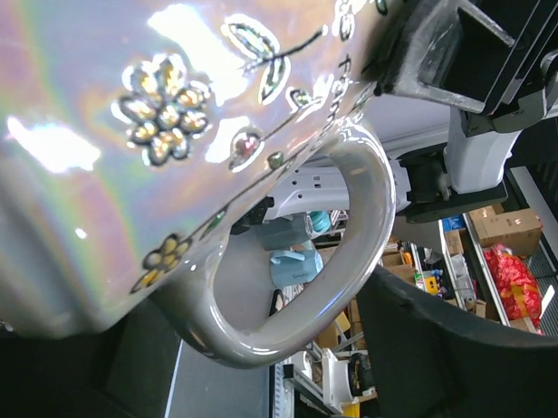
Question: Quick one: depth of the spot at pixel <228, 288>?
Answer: Roughly 61.7 centimetres

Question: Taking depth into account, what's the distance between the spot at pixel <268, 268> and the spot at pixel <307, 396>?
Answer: Roughly 34.8 centimetres

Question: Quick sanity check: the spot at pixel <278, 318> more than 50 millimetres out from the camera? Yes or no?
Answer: Yes

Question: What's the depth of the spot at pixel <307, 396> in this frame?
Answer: Roughly 87.0 centimetres

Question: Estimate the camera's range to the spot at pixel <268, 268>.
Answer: Roughly 81.8 centimetres

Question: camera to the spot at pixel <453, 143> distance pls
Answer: Roughly 37.9 centimetres

